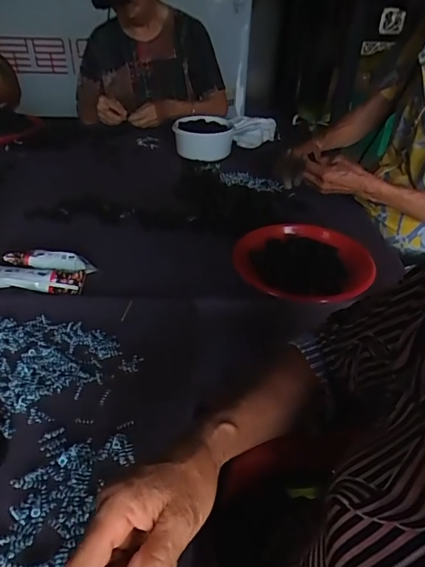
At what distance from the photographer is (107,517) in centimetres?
25.3

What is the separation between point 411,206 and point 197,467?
0.648 meters

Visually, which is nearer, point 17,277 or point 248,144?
point 17,277

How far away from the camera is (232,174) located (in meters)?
1.006

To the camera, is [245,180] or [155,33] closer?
[245,180]

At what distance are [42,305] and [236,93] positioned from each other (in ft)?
7.845

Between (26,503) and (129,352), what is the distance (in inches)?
10.34

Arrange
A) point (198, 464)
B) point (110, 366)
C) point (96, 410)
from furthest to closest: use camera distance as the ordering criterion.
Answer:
point (110, 366), point (96, 410), point (198, 464)

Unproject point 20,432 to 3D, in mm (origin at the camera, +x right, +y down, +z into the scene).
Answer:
(-204, 158, 457)

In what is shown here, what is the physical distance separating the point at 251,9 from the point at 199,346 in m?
2.302

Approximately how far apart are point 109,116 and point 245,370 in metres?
0.909

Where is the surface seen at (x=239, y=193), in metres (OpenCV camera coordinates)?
(0.059, -0.199, 0.954)

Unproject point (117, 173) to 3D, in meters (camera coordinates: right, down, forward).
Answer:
(-0.267, -0.308, 1.206)

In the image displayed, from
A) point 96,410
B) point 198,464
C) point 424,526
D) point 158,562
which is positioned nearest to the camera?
point 424,526

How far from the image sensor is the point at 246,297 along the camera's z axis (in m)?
0.681

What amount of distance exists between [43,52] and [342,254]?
2.022m

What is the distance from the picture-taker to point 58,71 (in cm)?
250.5

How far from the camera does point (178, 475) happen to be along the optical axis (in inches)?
10.87

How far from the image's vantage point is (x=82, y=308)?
0.648 metres

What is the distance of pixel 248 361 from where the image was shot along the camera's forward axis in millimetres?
757

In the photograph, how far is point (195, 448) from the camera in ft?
0.972

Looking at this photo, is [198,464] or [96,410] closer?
[198,464]

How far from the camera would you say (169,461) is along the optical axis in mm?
285
